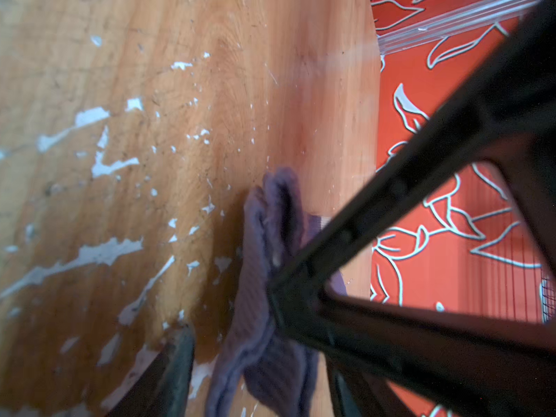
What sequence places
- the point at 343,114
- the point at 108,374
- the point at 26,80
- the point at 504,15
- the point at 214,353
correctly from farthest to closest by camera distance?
the point at 504,15 > the point at 343,114 > the point at 214,353 > the point at 108,374 > the point at 26,80

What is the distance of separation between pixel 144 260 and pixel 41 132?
0.05 m

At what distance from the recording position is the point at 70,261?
67 millimetres

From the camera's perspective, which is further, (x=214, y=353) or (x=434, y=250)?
(x=434, y=250)

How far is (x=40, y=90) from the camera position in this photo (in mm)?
60

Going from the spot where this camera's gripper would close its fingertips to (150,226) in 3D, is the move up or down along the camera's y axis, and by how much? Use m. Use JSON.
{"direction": "up", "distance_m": 0.041}

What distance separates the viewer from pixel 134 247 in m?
0.08

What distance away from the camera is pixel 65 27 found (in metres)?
0.06

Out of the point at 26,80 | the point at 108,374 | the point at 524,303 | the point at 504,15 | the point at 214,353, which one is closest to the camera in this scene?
the point at 26,80

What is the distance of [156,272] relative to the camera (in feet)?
0.30

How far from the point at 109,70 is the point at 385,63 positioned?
767 mm

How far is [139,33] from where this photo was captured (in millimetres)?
83

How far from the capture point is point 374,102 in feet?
1.92

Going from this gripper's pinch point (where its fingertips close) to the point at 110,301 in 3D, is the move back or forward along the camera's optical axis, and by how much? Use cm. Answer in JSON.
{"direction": "back", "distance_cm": 1.8}

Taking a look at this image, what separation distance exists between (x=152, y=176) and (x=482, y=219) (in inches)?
25.34

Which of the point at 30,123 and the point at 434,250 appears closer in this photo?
the point at 30,123

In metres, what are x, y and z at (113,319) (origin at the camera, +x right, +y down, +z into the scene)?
(-0.058, 0.036, 0.078)

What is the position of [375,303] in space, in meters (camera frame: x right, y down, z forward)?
(0.025, 0.023, 0.063)

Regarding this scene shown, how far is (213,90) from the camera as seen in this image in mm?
115

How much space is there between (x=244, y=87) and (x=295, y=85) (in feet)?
0.26

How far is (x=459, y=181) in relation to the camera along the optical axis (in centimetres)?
55.1

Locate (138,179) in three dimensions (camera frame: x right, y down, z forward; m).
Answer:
(-0.053, -0.010, 0.084)

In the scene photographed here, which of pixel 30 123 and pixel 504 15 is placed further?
pixel 504 15

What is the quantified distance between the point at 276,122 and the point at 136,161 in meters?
0.11

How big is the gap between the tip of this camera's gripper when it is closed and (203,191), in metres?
0.06

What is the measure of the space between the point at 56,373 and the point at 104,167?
0.06 metres

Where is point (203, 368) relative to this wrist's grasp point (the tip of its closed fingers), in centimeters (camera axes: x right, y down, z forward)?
(-2.8, 2.6, 1.9)
